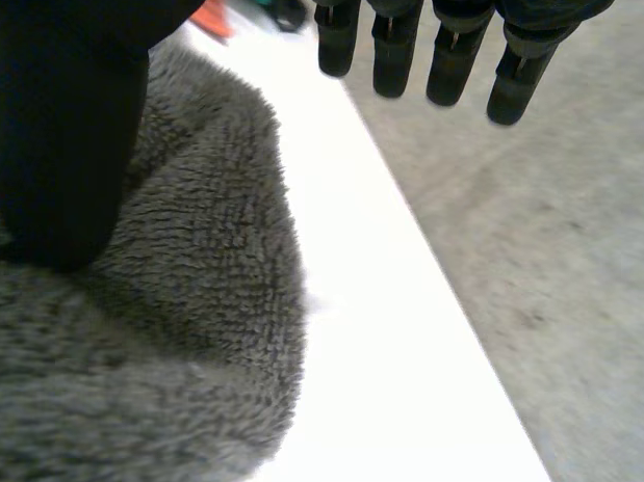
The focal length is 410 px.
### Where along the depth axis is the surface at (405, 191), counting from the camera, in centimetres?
62

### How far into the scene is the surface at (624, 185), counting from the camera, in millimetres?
464

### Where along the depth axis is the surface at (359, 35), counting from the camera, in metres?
0.70

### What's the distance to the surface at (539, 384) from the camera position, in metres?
0.50

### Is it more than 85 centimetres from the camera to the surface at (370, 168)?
no

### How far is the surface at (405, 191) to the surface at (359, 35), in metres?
0.30

